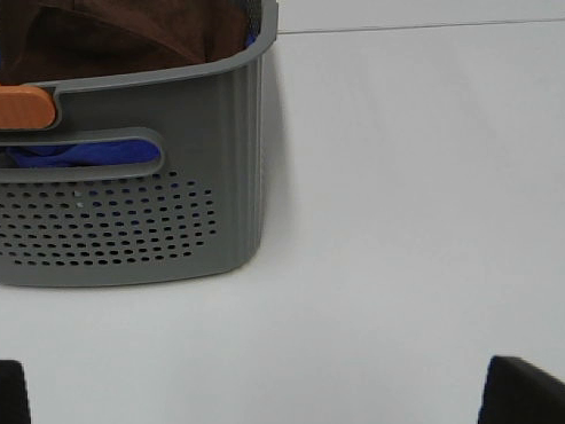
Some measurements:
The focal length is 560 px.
Depth reading at the towel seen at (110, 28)? (Unit: metres) A rough figure will do. Just the number.
0.45
Looking down from my wrist, is the towel off to my left? (yes/no)
Yes
